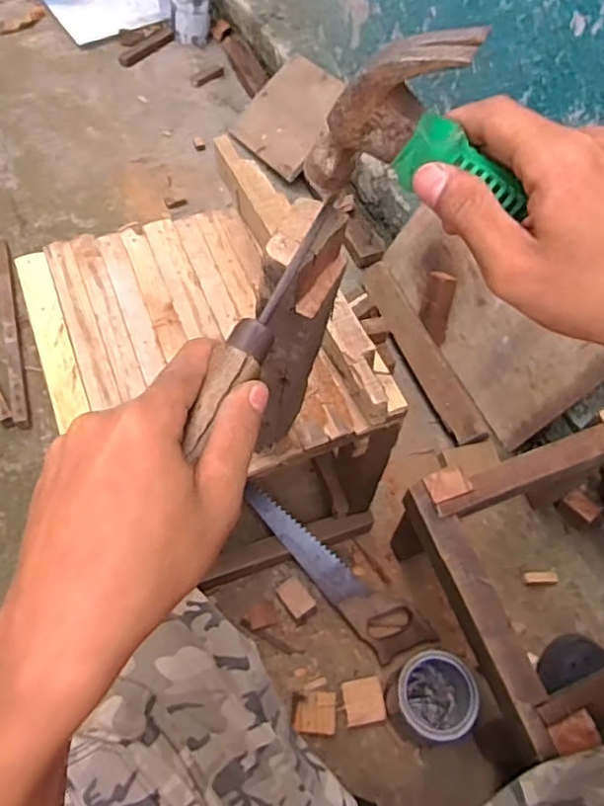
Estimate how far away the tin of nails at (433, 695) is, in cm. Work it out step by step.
Edge pixels: (438, 649), (438, 743)
Physical span ≈ 13.3 cm
Span in pixels = 743 - 649 = 94 px
Focal length ≈ 610 px
Distance from the camera = focal length × physical span / span in pixels = 610 × 13.3 / 94 = 86.3 cm
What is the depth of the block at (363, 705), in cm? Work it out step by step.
Edge pixels: (359, 678), (367, 725)
Physical span ≈ 7.2 cm
Span in pixels = √((367 - 359)² + (725 - 678)²) = 48 px
Distance from the camera = focal length × physical span / span in pixels = 610 × 7.2 / 48 = 91.5 cm
